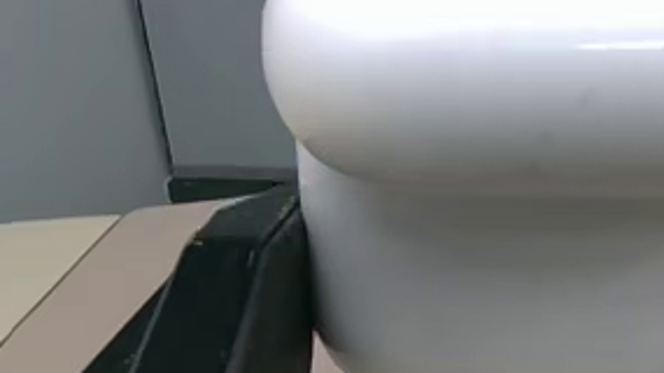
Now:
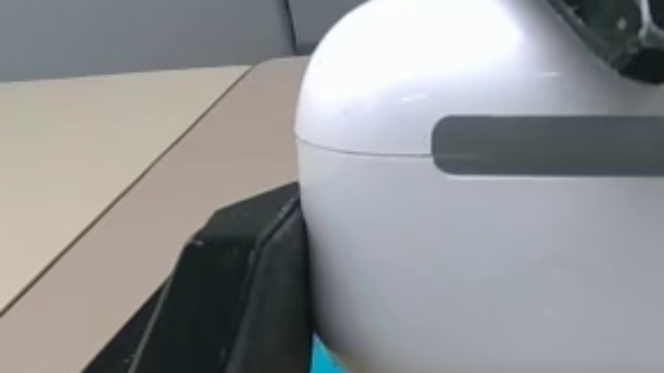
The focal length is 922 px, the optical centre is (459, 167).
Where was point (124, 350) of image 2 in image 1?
on the gripper
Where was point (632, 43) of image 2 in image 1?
moved
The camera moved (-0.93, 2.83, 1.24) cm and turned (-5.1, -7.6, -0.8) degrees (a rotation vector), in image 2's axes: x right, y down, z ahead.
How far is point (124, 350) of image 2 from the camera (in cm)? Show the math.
Match in image 1: it moves with the camera, so can't triangulate
Depth by eye ≈ 6.8 cm
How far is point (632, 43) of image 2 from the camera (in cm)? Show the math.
Match in image 1: it moved, so can't triangulate
Depth by eye ≈ 6.4 cm
